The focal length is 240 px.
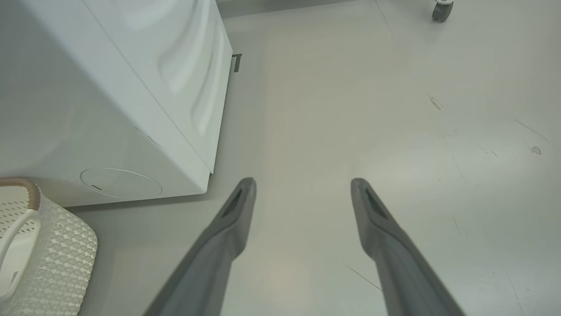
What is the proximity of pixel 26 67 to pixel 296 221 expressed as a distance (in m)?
0.370

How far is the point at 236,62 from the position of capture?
0.760m

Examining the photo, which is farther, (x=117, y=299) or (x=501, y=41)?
(x=501, y=41)

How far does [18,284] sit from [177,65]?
0.355 meters

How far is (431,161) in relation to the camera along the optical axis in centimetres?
44.1

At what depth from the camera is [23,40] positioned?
0.205 metres

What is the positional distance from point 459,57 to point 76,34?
2.480ft

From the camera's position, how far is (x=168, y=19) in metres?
0.391

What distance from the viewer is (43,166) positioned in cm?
34.7

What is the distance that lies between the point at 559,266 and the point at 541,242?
0.125 feet

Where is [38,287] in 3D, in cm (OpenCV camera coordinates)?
(-32.2, 17.1, 30.5)

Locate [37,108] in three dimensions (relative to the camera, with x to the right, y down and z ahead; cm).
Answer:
(-25.5, -5.2, 26.1)

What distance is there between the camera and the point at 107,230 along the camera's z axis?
45.8 cm

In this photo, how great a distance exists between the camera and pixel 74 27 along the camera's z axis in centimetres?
22.1

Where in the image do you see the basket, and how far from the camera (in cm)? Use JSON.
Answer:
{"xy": [52, 261], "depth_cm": 33.3}

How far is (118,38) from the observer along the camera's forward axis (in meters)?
0.273

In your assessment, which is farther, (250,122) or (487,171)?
(250,122)

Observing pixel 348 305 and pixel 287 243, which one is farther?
pixel 287 243

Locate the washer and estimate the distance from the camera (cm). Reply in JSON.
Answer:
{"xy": [76, 84], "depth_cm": 24.2}
